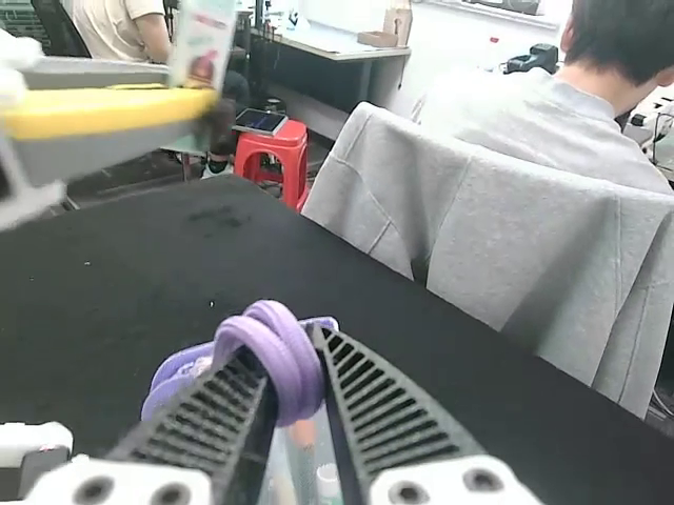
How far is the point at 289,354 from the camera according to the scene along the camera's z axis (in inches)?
4.52

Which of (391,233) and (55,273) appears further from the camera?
(391,233)

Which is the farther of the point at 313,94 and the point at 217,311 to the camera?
the point at 313,94

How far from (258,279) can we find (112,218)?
10.25 inches

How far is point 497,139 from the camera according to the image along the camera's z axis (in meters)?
0.724

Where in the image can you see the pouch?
(174, 370)

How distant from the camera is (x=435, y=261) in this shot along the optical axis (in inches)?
32.34

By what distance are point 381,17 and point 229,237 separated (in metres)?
2.005

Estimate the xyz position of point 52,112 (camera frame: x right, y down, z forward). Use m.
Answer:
(-0.086, -0.042, 0.148)

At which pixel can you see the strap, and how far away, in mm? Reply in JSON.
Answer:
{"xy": [276, 347], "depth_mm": 114}

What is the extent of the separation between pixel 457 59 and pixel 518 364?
1.903 m

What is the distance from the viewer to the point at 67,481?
0.239ft

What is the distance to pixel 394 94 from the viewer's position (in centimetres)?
246.2

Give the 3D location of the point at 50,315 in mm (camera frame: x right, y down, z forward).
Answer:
(-320, 77, 547)

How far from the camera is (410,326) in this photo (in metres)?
0.609

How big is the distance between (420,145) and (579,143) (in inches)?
8.88

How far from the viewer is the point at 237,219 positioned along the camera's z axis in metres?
0.768

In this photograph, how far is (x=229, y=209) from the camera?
79.0 cm

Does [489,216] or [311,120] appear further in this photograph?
[311,120]
